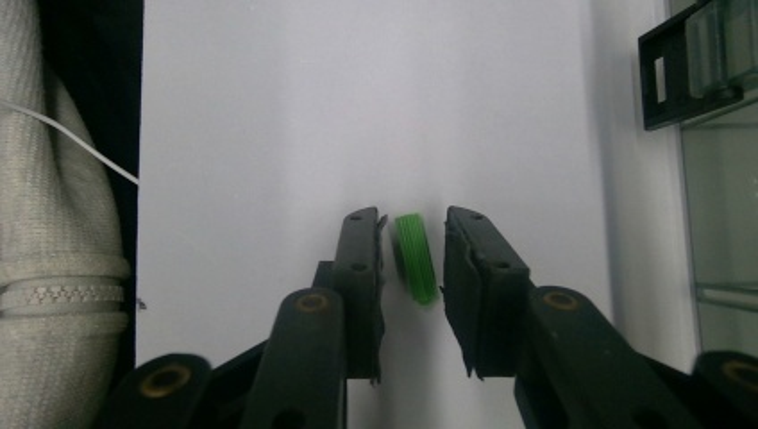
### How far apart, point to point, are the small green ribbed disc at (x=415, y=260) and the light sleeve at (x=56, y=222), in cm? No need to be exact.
Close to 13 cm.

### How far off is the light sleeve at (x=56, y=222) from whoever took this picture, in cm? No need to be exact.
It's 14 cm away.

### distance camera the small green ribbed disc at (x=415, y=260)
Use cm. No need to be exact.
It's 11 cm away.

